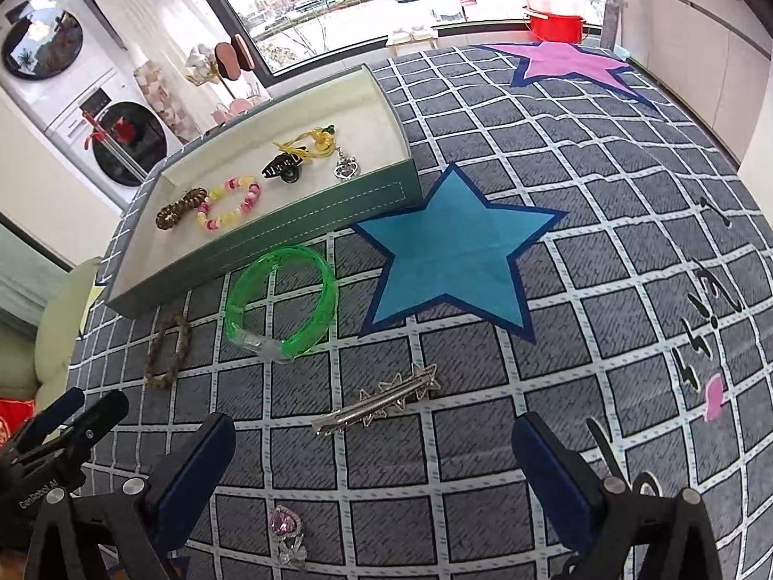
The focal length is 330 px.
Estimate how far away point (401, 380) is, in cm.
15.2
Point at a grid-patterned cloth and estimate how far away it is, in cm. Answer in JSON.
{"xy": [432, 549], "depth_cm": 11.6}
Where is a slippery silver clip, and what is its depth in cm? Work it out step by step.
Location: (394, 392)
Endpoints: (315, 432), (435, 374)
Span in pixels = sqrt((435 - 315)**2 + (432 - 374)**2) = 133 px
True span ~ 6.4 cm
Depth = focal length * true span / span in pixels = 330 * 6.4 / 133 = 15.9 cm
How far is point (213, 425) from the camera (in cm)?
9.2
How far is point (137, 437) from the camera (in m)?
0.19
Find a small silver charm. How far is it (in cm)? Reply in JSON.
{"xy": [284, 525], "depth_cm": 13.5}
